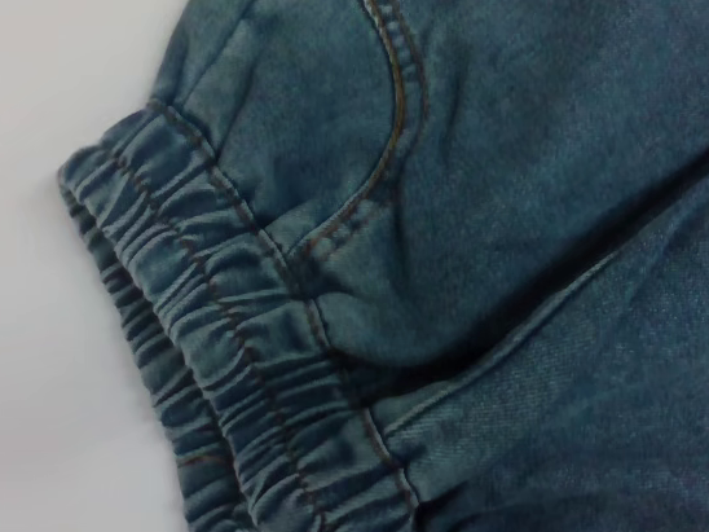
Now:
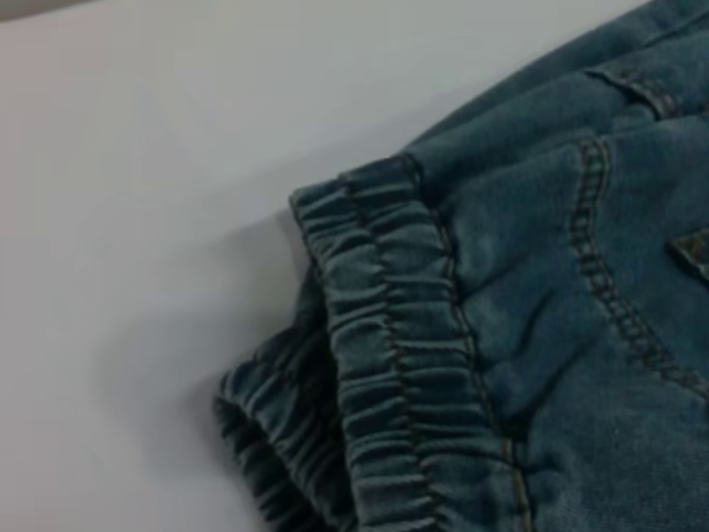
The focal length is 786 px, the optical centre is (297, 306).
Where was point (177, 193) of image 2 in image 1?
out of view
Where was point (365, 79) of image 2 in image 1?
out of view
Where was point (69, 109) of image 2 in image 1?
out of view
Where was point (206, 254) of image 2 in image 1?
out of view
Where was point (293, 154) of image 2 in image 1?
out of view
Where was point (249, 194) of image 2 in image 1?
out of view
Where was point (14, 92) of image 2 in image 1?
out of view
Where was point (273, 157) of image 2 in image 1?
out of view
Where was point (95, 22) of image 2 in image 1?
out of view
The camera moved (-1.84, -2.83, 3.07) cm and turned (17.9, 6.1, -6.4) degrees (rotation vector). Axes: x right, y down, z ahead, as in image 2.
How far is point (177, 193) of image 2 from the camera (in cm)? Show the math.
Match in image 1: out of view, so can't triangulate
Estimated depth ~ 25.7 cm
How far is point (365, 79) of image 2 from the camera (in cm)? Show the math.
Match in image 1: out of view, so can't triangulate
Estimated depth ~ 28.5 cm
